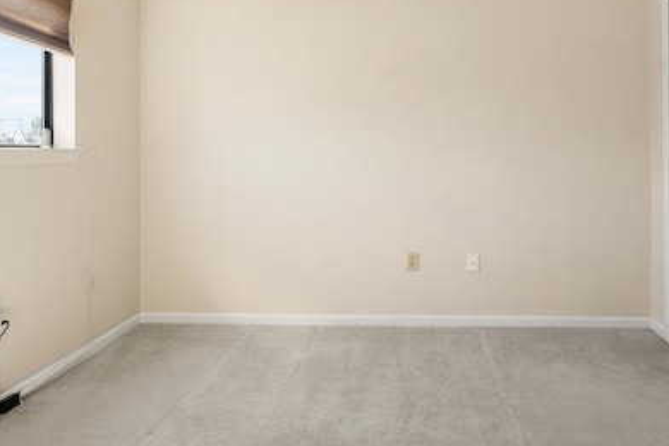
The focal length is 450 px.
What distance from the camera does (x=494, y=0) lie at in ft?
9.37

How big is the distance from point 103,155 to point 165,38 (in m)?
0.98

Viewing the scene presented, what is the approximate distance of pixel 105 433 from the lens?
2.19 m

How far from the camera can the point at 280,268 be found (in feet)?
11.0

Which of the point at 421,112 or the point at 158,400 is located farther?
the point at 421,112

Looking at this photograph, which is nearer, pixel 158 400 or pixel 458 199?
pixel 158 400

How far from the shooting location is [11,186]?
233 cm

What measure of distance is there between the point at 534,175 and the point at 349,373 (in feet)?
5.84

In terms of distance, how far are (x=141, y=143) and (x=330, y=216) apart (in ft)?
4.91

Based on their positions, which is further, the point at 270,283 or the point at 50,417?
the point at 270,283

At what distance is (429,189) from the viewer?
3.12 m

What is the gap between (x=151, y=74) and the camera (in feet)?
10.8

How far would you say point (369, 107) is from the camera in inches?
122

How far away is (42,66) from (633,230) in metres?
3.89

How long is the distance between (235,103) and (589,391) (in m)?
2.82

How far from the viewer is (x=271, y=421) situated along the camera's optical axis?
221 cm

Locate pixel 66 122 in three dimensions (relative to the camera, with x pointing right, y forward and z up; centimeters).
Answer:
(-158, 272, 61)

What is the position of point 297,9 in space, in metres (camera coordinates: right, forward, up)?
(-0.26, 3.06, 1.54)

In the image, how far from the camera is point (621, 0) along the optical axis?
2724 millimetres

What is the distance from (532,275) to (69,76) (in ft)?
10.6

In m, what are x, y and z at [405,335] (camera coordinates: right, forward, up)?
(0.50, 3.11, -0.74)
